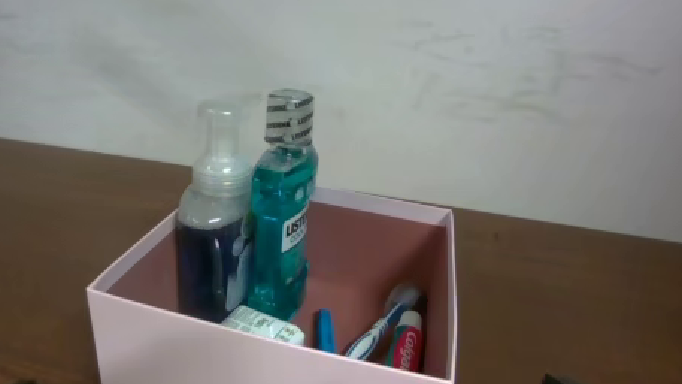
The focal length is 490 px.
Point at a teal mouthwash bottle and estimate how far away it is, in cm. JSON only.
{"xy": [285, 171], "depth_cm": 31.4}
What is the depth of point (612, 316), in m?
0.426
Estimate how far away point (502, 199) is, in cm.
59.2
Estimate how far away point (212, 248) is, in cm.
33.1
